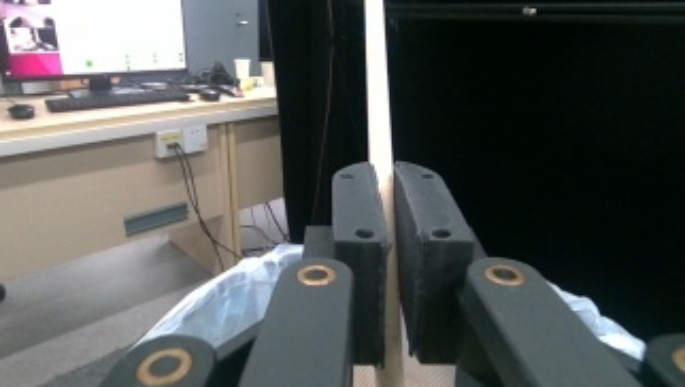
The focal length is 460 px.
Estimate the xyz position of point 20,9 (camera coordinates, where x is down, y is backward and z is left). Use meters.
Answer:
(-0.571, -1.387, 1.000)

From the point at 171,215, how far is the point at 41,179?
0.409 m

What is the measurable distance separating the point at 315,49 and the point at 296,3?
14.6 cm

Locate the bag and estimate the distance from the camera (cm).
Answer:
(226, 305), 27.6 cm

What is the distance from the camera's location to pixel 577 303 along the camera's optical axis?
0.856ft

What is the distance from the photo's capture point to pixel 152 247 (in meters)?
2.102

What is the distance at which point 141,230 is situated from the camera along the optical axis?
4.891 ft

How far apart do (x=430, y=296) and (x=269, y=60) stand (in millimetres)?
2108

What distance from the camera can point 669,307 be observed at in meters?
0.983

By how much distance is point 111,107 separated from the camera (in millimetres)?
1478

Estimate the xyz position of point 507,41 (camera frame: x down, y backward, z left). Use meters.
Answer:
(-0.371, -1.114, -0.402)

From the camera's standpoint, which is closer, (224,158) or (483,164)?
(483,164)

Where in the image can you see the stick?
[375, 58]

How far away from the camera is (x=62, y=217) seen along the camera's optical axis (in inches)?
51.65

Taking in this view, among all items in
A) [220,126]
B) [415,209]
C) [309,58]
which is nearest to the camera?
[415,209]

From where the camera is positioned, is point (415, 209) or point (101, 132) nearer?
point (415, 209)

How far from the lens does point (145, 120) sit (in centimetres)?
139.0

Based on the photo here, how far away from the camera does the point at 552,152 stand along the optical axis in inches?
43.24

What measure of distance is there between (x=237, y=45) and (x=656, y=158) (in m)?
4.244
